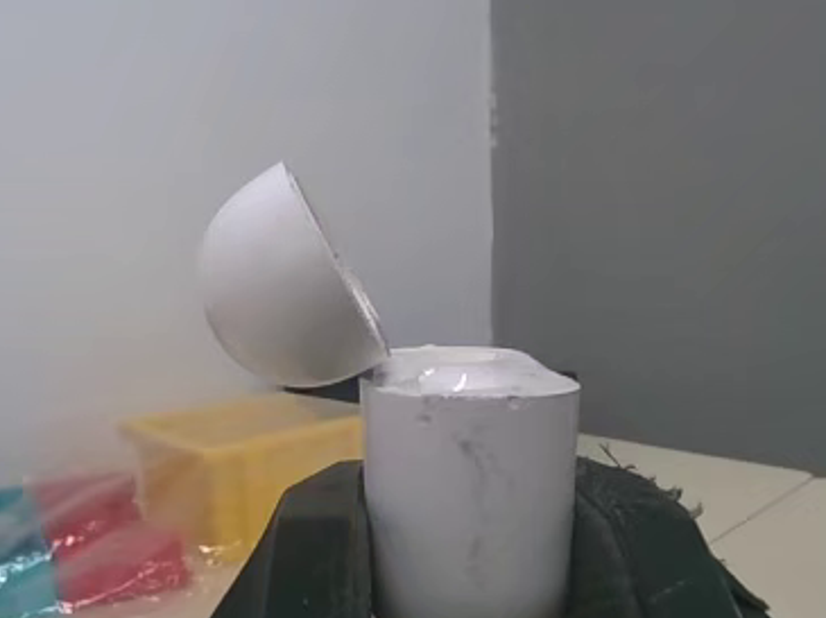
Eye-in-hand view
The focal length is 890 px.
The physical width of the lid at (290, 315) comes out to 14 millimeters.
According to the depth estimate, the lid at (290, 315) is 82 millimeters from the camera.
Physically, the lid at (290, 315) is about 19 millimeters in length.
